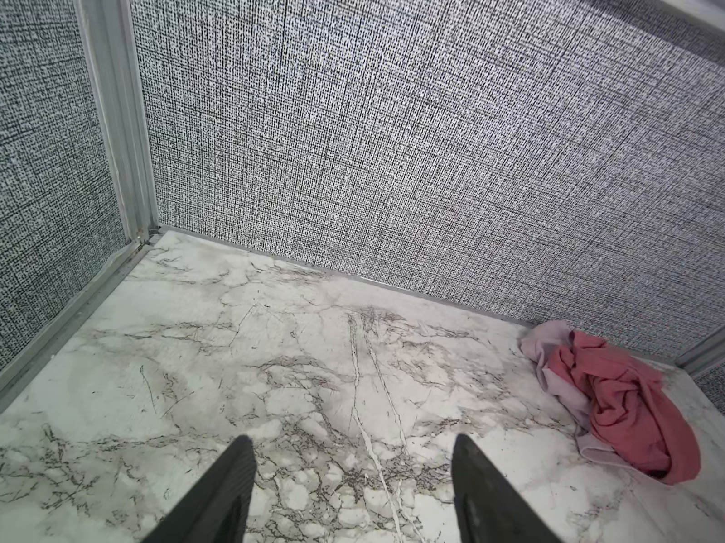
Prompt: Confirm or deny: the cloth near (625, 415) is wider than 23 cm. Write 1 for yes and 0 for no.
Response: 0

